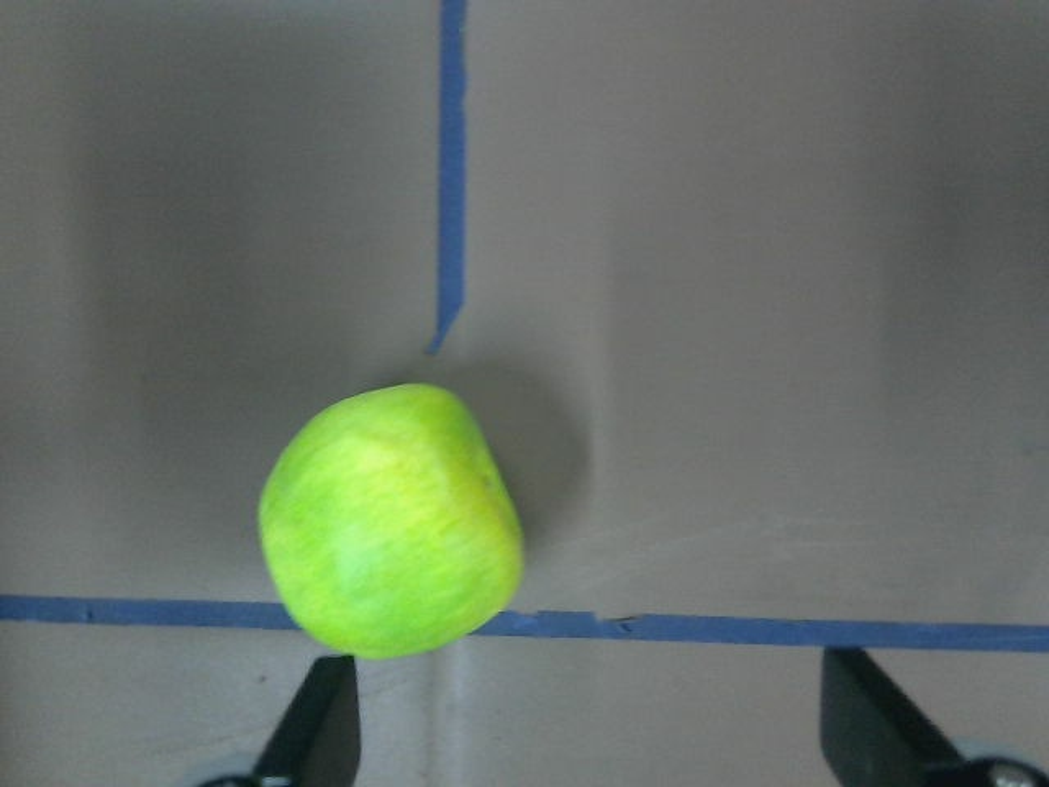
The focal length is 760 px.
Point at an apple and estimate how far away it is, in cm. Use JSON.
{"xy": [390, 532], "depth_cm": 22.5}
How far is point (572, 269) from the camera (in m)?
0.27
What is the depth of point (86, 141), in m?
0.28
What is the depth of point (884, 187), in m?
0.27
